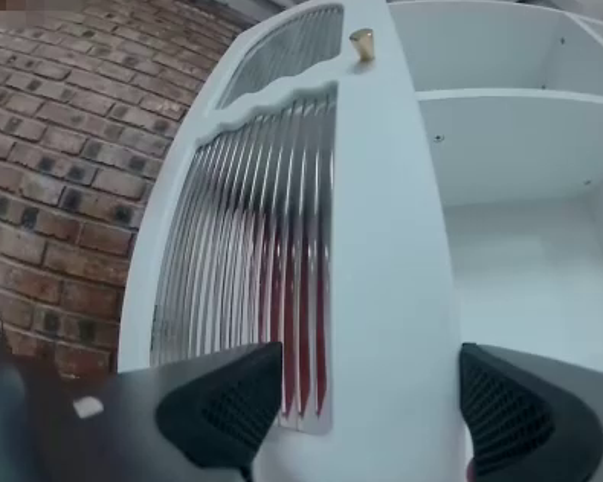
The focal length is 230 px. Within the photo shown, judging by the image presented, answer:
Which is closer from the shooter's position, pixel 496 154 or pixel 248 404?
pixel 248 404

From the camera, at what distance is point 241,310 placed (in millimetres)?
134

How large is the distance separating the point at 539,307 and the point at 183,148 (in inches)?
22.80

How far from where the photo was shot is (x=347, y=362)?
0.091 metres

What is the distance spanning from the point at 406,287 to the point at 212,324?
0.388ft

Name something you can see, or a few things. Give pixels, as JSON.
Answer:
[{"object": "ribbed glass panel", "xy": [252, 246]}]

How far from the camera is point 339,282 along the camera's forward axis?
101 millimetres

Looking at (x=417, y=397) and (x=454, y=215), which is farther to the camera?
(x=454, y=215)

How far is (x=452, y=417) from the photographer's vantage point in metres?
0.065

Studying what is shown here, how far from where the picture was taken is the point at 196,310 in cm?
15.2

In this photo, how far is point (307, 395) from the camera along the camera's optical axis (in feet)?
0.349

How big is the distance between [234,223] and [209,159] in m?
0.123

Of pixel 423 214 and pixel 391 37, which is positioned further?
pixel 391 37

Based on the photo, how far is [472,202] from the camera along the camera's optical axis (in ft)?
1.081

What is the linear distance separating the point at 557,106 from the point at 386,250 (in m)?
0.271

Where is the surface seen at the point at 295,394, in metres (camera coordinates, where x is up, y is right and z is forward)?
(-0.078, -0.007, 0.109)

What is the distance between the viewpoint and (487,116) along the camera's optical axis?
0.557ft

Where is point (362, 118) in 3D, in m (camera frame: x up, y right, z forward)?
(0.070, 0.032, 0.116)
